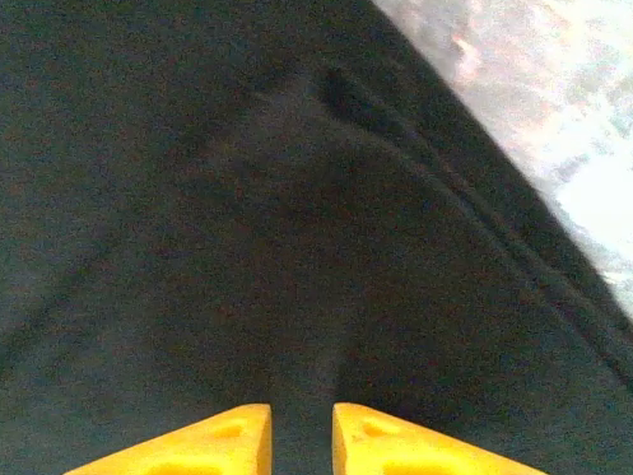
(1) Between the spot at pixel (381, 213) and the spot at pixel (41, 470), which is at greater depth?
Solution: The spot at pixel (41, 470)
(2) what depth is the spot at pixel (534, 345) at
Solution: 91 mm
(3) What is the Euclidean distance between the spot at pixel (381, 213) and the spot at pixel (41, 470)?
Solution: 101 mm
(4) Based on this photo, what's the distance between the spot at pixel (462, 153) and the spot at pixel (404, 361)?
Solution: 40 mm
